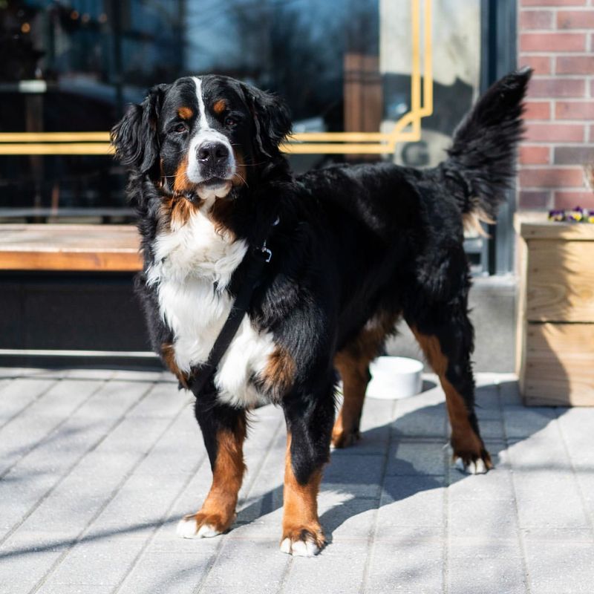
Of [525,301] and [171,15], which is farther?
[171,15]

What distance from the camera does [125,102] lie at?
236 inches

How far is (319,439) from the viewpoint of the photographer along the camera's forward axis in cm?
293

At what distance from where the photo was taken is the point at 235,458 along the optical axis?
308 cm

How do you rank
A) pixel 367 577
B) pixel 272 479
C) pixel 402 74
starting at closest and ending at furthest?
1. pixel 367 577
2. pixel 272 479
3. pixel 402 74

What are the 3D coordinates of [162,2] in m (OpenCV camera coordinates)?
(-0.85, -1.86, 5.89)

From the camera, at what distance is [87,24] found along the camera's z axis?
5.96 metres

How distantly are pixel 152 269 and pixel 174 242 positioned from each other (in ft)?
0.50

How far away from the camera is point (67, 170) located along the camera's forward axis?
5.73m

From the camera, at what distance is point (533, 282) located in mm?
4172

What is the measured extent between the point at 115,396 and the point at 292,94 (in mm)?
2102

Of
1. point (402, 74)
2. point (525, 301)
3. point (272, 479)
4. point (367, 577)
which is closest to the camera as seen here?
point (367, 577)

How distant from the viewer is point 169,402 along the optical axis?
4441 mm

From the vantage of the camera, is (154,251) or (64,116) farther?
(64,116)

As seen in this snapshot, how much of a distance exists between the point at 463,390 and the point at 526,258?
0.87 meters

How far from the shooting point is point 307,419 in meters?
2.92

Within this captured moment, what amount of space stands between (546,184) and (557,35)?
0.73 meters

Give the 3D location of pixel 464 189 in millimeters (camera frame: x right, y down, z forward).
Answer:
(692, -444, 3854)

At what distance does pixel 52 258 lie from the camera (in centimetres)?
443

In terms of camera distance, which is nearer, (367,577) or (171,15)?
(367,577)

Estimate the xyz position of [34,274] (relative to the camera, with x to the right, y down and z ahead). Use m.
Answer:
(-1.43, -0.12, 5.08)

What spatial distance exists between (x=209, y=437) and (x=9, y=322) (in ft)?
7.95

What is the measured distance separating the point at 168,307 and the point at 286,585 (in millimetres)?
923
